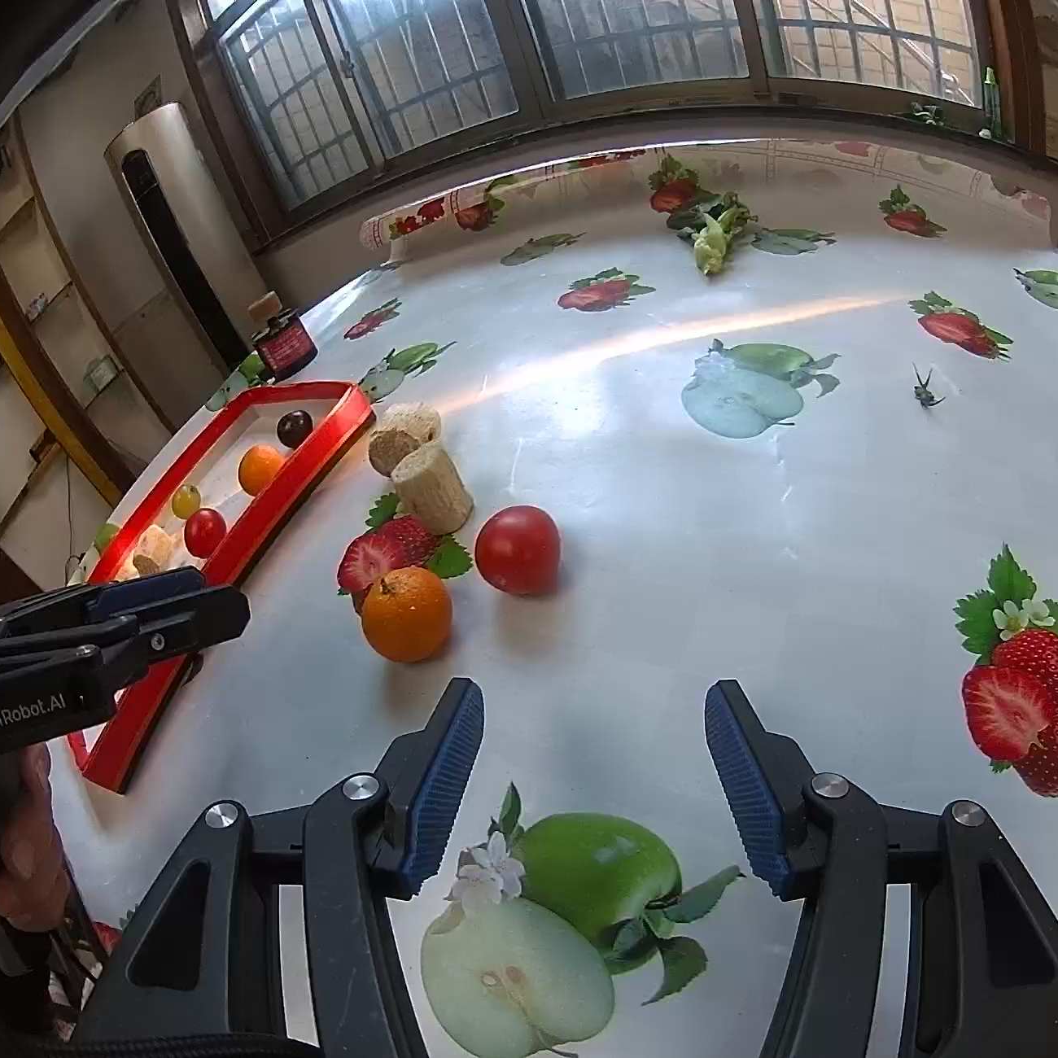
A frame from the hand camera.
<question>How far away does the orange near [408, 608] sit from the point where this was shot (m)? Round it.</question>
<answer>about 0.16 meters</answer>
<question>Does the red tomato near [517, 548] stretch wider than 0.02 meters?</question>
<answer>yep</answer>
<question>How far off is the red tomato near [517, 548] from the green fruit near [593, 868] (m)? Round it.</question>
<answer>about 0.11 meters</answer>
<question>Out of the green fruit near [593, 868] and the red tomato near [517, 548], which one is the farther away?</question>
<answer>the red tomato</answer>
